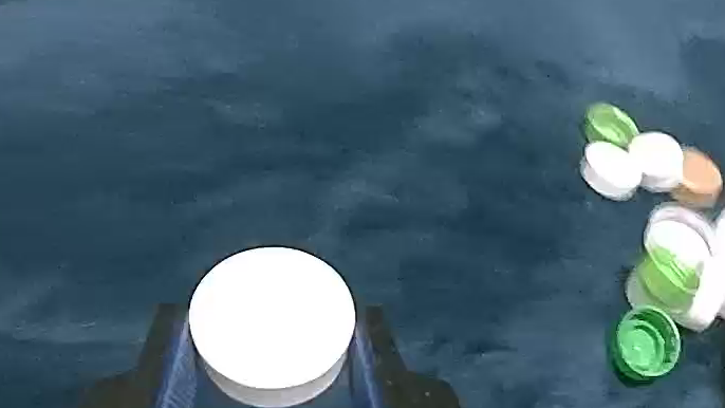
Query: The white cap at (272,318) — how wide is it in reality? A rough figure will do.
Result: 3 centimetres
